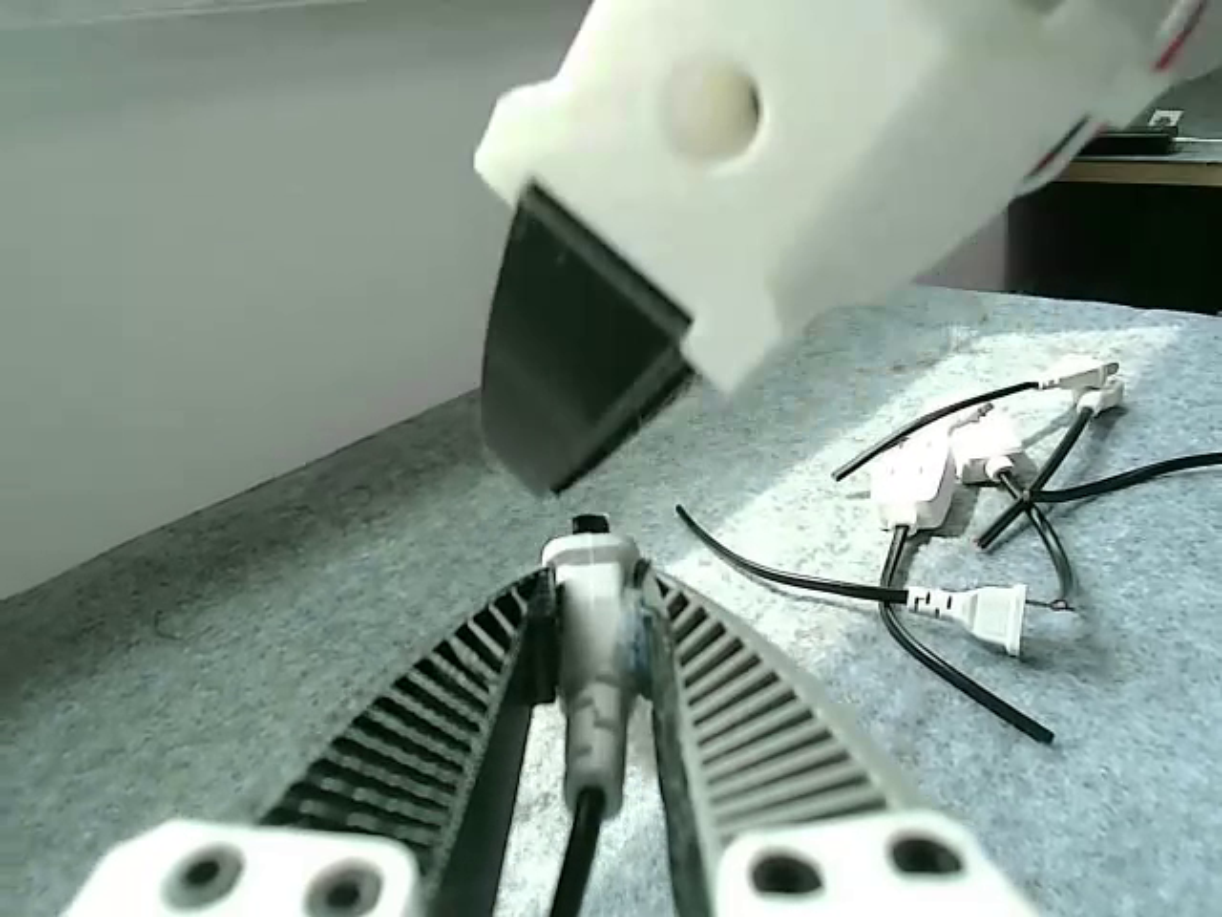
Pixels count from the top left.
Is the white plug at pixel (913, 476) small enough across to fit a 6 centimeters opening?
(A) Yes (B) No
(A) Yes
